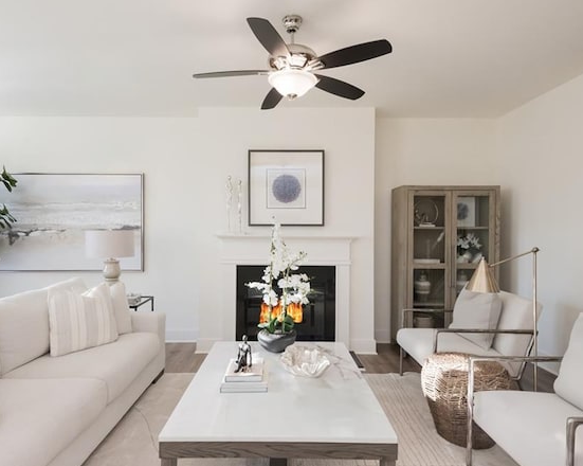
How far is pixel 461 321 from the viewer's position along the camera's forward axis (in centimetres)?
314

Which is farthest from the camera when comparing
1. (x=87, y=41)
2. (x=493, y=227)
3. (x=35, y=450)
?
(x=493, y=227)

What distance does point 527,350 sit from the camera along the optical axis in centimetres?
266

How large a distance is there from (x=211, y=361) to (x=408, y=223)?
2563 millimetres

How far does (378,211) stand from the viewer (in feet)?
14.6

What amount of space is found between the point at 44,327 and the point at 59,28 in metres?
1.88

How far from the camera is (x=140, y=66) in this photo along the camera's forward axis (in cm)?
301

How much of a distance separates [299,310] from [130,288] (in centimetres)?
268

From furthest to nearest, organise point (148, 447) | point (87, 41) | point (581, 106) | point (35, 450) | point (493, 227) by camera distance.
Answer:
point (493, 227) > point (581, 106) > point (87, 41) > point (148, 447) > point (35, 450)

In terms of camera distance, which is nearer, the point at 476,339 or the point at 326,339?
the point at 476,339

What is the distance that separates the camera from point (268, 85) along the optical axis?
3.46 metres

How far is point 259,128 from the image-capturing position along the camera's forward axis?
4086 mm

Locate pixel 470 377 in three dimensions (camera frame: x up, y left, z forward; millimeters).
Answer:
(-744, -921, 2034)

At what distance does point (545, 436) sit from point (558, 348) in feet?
7.44

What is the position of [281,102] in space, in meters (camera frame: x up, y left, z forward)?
(1.28, 0.09, 3.86)

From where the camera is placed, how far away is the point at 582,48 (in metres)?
2.75

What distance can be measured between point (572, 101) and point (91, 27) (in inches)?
146

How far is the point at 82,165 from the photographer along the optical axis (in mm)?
4395

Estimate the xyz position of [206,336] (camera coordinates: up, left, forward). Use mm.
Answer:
(-1070, 879, 4047)

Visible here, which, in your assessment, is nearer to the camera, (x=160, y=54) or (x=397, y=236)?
(x=160, y=54)

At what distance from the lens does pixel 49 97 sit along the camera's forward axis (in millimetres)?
3745

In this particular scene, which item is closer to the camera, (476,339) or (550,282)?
(476,339)

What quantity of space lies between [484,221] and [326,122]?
192 centimetres
